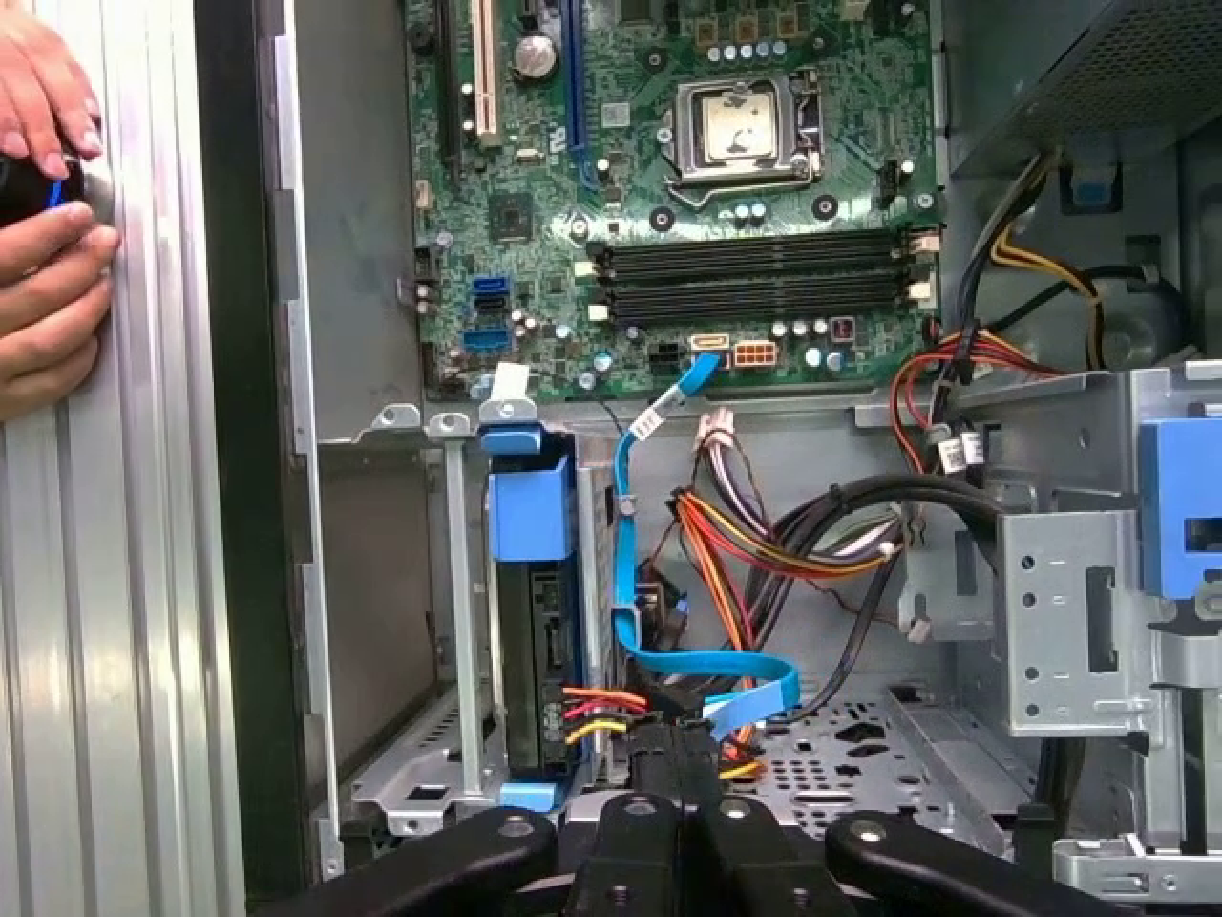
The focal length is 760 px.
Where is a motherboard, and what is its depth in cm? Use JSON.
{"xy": [655, 182], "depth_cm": 36.0}
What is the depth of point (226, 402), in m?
0.22
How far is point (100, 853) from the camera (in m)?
0.42
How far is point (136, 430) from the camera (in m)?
0.41
